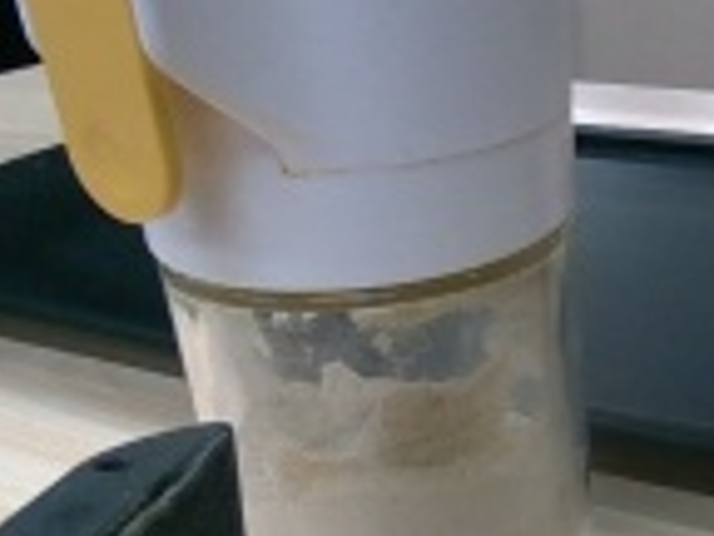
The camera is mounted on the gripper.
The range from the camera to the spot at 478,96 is 128 millimetres.
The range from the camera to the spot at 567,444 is 168 millimetres.
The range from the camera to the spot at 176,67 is 121 millimetres.
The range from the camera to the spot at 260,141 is 127 millimetres.
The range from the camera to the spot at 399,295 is 137 millimetres.
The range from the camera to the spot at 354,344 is 141 millimetres.
